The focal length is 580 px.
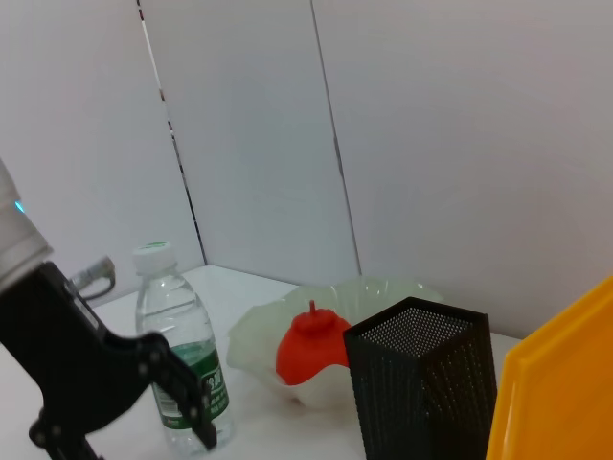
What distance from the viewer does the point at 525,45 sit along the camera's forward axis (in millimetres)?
479

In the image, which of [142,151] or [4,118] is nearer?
[4,118]

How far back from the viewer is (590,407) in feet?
1.17

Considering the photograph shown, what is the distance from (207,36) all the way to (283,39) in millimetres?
169

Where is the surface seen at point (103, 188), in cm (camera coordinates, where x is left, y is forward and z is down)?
(33.5, 93.4, -6.9)

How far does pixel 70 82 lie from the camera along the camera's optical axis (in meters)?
0.89

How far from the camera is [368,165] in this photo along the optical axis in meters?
0.66

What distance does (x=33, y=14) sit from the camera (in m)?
0.84

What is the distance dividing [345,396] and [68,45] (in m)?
0.69

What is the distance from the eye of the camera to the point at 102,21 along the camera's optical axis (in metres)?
0.90

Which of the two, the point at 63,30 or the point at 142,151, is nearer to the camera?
the point at 63,30

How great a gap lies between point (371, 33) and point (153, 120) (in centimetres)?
49.6

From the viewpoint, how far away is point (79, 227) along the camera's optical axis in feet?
3.01

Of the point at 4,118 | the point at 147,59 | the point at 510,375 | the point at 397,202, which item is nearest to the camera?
the point at 510,375

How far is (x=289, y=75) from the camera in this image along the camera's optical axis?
71.3 centimetres

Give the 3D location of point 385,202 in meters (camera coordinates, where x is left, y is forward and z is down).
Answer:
(-0.083, 0.661, -0.033)

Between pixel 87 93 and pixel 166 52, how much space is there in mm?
136

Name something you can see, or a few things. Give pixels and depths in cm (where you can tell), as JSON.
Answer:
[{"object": "bottle", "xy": [179, 353]}, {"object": "orange", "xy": [308, 347], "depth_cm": 52.6}]
